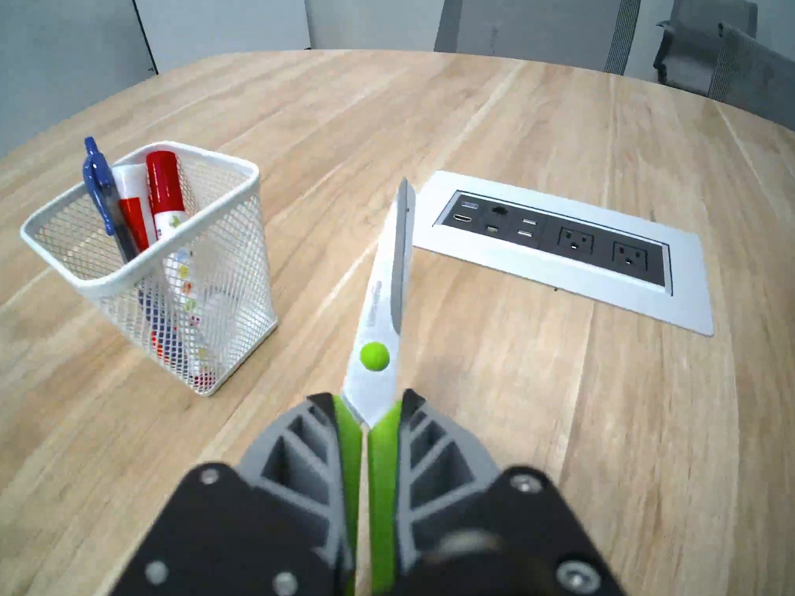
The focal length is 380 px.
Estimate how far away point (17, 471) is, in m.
0.187
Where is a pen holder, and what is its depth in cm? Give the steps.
Pixel: (199, 337)
Endpoints: (108, 319), (253, 164)
Span in pixels = √((253 - 108)² + (319 - 164)²) = 212 px
True span ≈ 9.4 cm
Distance = focal length · true span / span in pixels = 380 · 9.4 / 212 = 16.8 cm
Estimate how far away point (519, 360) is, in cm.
22.3
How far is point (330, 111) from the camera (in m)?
0.515
